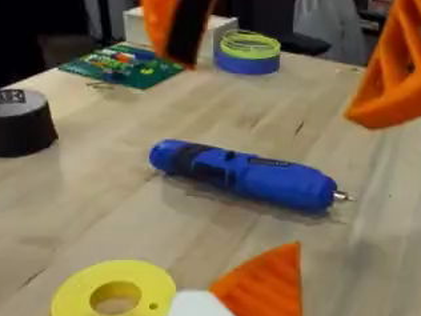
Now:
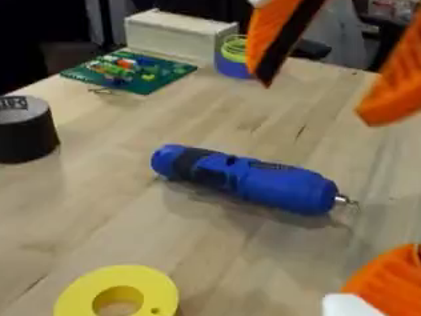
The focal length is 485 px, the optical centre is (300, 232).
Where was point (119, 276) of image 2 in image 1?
[117, 271]
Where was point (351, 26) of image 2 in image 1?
[351, 22]
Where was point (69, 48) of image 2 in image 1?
[67, 42]
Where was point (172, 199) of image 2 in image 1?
[170, 194]
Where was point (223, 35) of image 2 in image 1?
[222, 30]
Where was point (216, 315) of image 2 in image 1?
hidden
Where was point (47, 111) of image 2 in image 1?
[45, 105]
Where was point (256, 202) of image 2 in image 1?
[255, 198]
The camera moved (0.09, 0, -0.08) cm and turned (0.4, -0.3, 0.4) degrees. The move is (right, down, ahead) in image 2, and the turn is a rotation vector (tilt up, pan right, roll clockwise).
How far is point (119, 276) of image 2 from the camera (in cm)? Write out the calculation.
Match in image 1: (117, 271)
Lens distortion: small
Corrected for the turn = (117, 271) rotated by (-0.4, 0.3, -0.4) degrees = (120, 276)
Parallax in x = 120 - 119 = 1 px, too small to triangulate
Depth by eye ~ 38.6 cm
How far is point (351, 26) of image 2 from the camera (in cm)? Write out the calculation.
Match in image 1: (351, 22)
Lens distortion: small
Corrected for the turn = (351, 22) rotated by (-0.4, 0.3, -0.4) degrees = (352, 26)
Parallax in x = 352 - 351 = 1 px, too small to triangulate
Depth by eye ~ 160.9 cm
